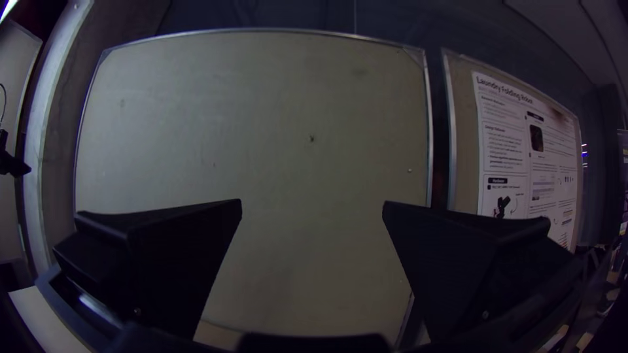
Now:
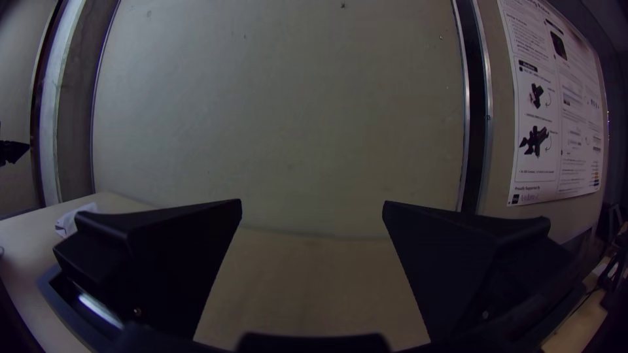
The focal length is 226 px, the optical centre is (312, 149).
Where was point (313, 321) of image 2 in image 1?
out of view
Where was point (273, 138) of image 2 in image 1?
[243, 267]
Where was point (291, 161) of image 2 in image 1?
[259, 286]
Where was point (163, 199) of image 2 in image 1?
hidden
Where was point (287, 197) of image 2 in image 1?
[257, 311]
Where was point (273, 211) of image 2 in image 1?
[246, 319]
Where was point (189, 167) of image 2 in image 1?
hidden
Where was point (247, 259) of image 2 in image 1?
out of view
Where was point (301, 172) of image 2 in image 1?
[268, 295]
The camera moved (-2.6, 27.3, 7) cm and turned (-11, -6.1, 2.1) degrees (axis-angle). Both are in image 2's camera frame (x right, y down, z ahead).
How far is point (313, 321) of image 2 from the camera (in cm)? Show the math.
In image 1: out of view, so can't triangulate
Estimated depth: about 26.2 cm
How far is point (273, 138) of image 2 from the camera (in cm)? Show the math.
In image 1: (243, 267)
Lens distortion: too large to triangulate
Estimated depth: about 59.8 cm
